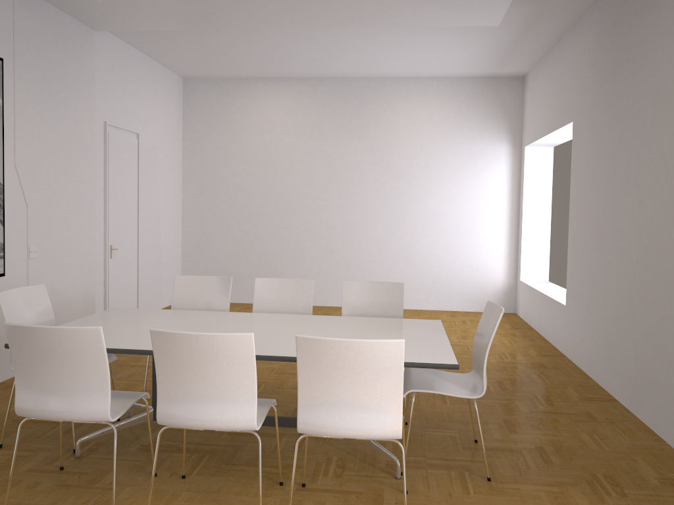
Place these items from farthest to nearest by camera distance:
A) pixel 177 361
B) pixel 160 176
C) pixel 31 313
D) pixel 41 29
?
pixel 160 176 > pixel 41 29 > pixel 31 313 > pixel 177 361

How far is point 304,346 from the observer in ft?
8.34

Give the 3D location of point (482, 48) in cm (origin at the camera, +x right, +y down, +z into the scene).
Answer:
(178, -235, 717)

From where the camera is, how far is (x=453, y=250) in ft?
28.8

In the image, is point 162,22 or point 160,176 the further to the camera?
point 160,176

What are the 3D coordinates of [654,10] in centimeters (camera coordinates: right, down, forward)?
(227, -164, 417)

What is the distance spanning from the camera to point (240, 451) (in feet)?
11.6

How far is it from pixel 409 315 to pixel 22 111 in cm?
546

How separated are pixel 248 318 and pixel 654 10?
142 inches

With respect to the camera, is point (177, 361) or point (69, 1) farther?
point (69, 1)

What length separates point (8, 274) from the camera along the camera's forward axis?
4.89 m

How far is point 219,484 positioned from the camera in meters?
3.11

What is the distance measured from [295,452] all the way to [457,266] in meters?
6.46

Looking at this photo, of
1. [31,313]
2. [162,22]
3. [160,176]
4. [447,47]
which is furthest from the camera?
[160,176]

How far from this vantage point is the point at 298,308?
15.0ft

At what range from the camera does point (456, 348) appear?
20.8 ft

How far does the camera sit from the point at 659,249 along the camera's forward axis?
157 inches

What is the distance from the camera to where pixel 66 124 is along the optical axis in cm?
568

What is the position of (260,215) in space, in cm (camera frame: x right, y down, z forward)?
(-119, -39, 908)

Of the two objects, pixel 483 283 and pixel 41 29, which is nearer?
pixel 41 29

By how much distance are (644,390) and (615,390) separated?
0.55m

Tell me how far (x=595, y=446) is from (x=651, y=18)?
9.93 ft

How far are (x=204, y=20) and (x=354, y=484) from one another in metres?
4.57
